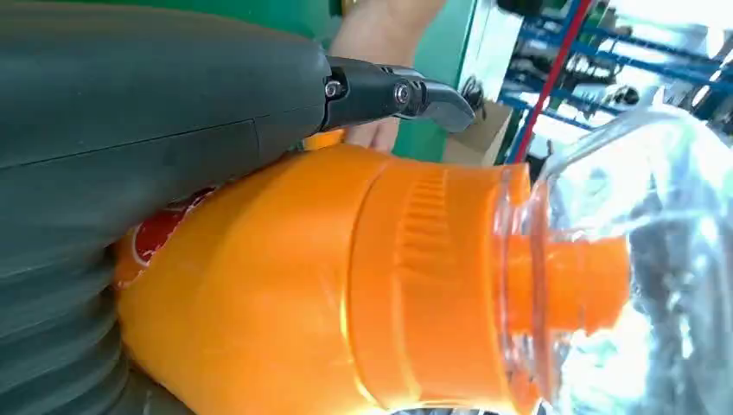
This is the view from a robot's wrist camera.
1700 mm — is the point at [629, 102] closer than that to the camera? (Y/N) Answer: N
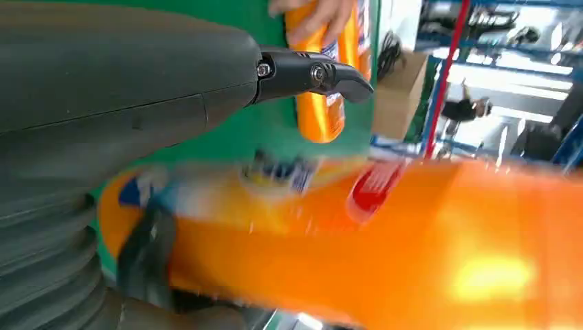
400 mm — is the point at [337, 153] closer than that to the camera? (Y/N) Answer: N
